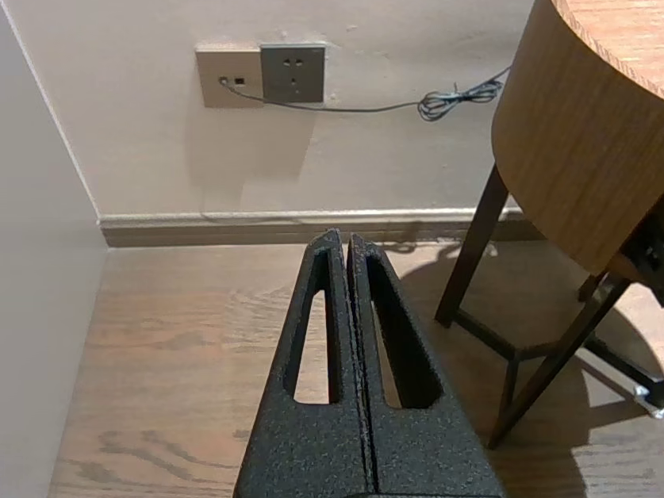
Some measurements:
Input: What's the spatial distance between point (14, 65) and point (78, 487)?
(1) 26 cm (2) 53 cm
Output: (2)
Input: How far is the floorboards at (174, 354) to point (466, 198)?
(1) 53 cm (2) 27 cm
Output: (1)
Input: Which is more close to camera, point (645, 197) or point (107, 225)?
(1) point (107, 225) (2) point (645, 197)
Output: (2)
